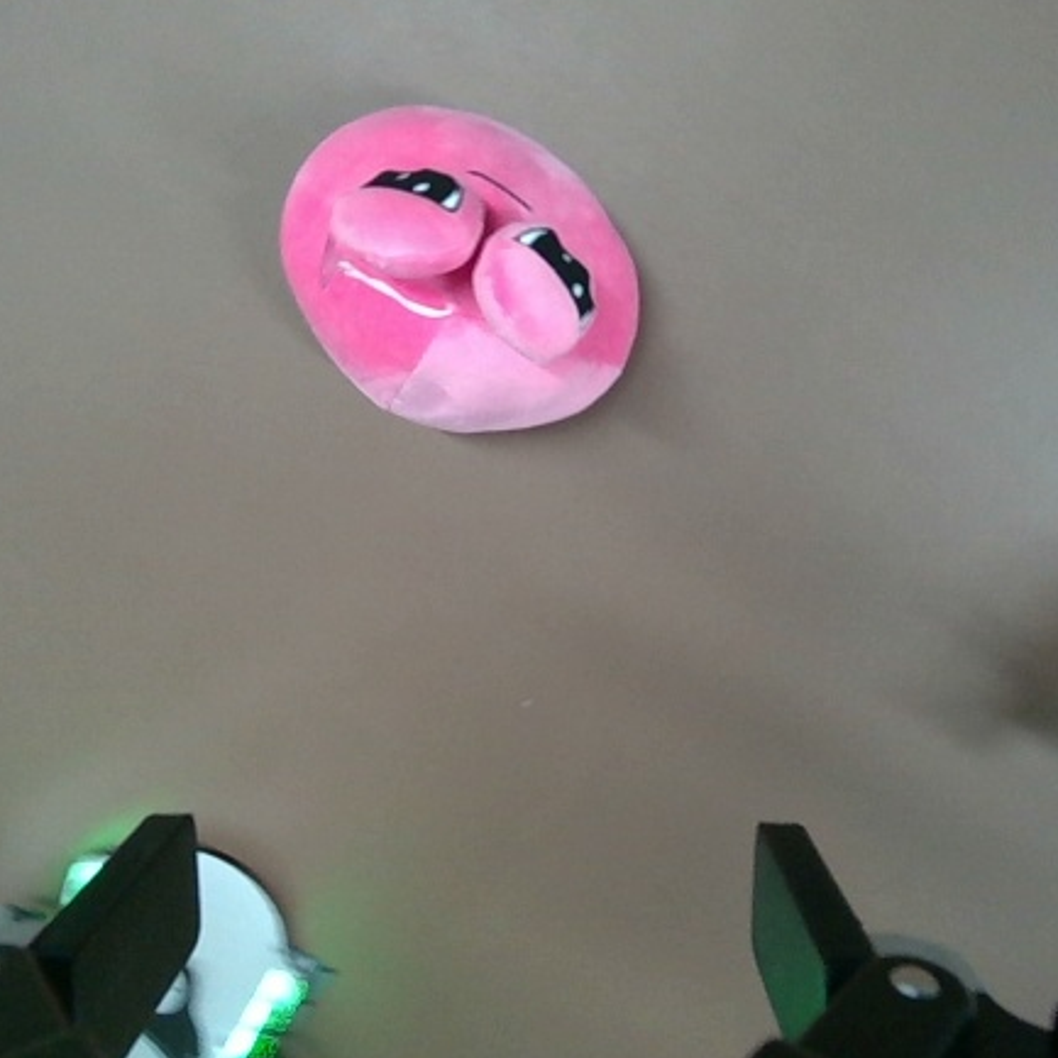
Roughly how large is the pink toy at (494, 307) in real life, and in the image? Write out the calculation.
Physical span ≈ 18.4 cm
Edges: (326, 139), (591, 404)
Span in pixels = √((591 − 326)² + (404 − 139)²) = 375 px
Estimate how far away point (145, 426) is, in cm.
59.6
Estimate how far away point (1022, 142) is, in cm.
50.5
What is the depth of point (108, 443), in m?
0.60
